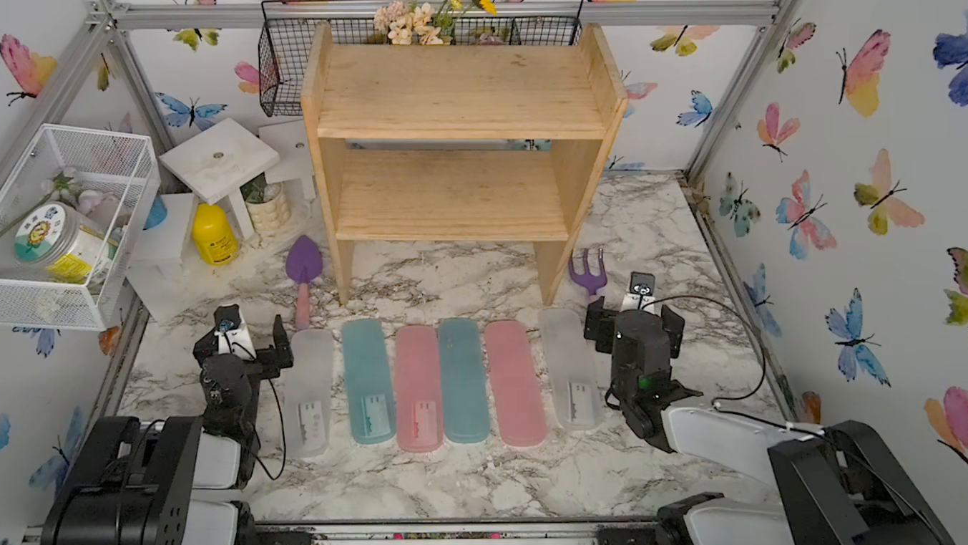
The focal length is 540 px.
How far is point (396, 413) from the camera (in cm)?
87.6
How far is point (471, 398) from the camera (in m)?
0.904
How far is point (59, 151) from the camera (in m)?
0.786
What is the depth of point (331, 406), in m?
0.902
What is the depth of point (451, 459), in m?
0.849
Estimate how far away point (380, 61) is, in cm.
79.1
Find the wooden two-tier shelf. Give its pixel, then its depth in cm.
(361, 102), 73.0 cm
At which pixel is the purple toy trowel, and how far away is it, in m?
(304, 258), 1.094 m
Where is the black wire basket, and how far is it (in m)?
(281, 51), 0.988 m
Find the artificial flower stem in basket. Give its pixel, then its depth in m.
(83, 200), 0.766 m
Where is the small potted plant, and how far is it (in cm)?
(267, 203), 106.5 cm
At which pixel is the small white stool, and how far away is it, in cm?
(217, 163), 94.2 cm
